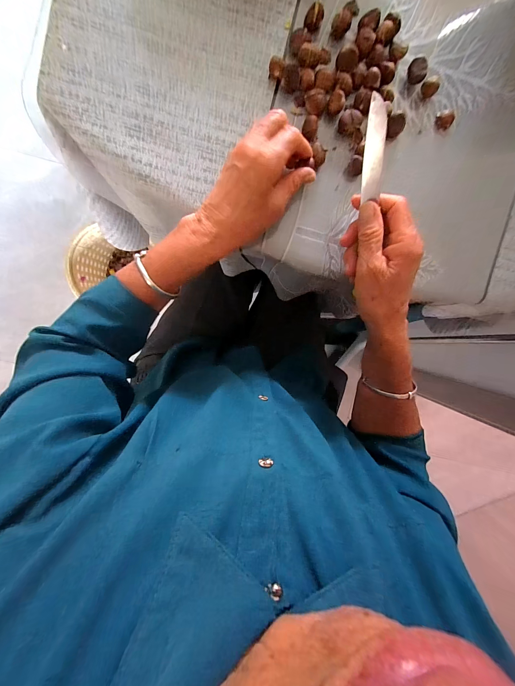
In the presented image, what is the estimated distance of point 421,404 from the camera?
139.2 centimetres

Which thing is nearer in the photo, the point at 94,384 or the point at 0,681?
the point at 0,681

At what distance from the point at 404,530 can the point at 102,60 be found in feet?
1.822

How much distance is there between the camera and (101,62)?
0.914 feet

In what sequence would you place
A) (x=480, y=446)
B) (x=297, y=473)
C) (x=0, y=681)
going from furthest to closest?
(x=480, y=446) > (x=297, y=473) > (x=0, y=681)

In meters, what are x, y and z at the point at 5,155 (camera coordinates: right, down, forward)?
(-0.829, -0.619, 0.858)

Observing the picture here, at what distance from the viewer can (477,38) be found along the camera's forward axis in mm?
294

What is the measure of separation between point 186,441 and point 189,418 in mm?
32

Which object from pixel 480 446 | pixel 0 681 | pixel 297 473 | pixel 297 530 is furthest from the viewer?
pixel 480 446

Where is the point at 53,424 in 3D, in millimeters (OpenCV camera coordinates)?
(-161, 64, 205)

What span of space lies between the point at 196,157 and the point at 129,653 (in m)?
0.397

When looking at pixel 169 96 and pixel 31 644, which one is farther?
pixel 169 96

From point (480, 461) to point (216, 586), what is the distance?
1.563 meters

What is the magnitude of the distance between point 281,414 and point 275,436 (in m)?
0.038

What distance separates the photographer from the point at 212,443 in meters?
0.240

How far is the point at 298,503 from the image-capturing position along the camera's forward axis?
20.5 cm

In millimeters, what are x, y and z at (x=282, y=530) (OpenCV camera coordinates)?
(18, 134, 186)

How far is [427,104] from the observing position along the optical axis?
30.0cm

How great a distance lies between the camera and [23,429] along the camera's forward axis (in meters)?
0.206

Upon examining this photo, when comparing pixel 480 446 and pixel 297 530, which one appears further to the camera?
pixel 480 446

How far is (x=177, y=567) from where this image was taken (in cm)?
14.7

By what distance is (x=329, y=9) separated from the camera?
0.285 meters

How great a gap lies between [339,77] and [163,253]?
269mm
